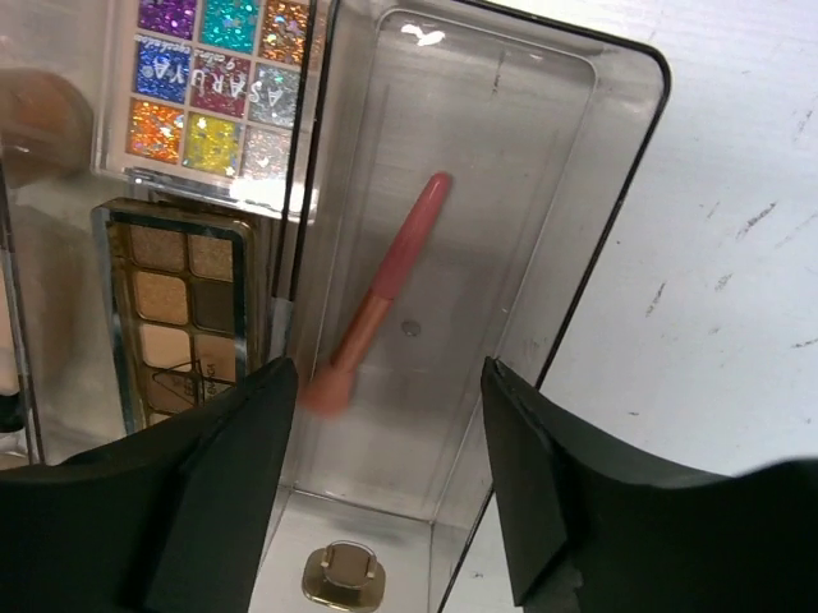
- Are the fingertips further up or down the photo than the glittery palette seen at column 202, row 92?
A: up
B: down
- B
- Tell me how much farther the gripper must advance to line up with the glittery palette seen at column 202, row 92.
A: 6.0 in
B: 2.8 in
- B
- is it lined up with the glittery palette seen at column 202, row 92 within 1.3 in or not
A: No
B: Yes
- A
